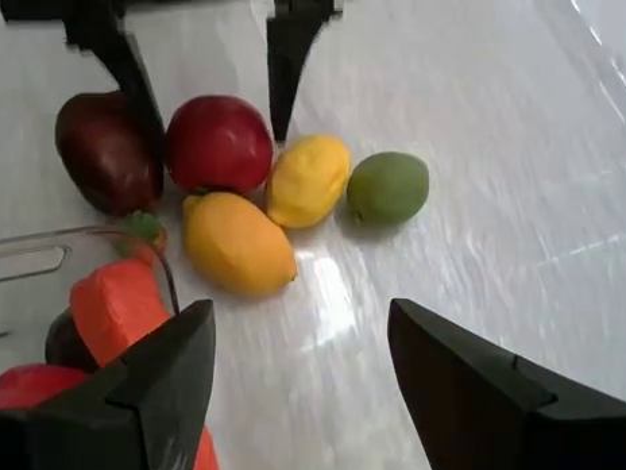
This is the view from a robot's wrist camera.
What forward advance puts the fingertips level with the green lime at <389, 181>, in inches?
7.3 in
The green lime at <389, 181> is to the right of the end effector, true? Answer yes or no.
yes
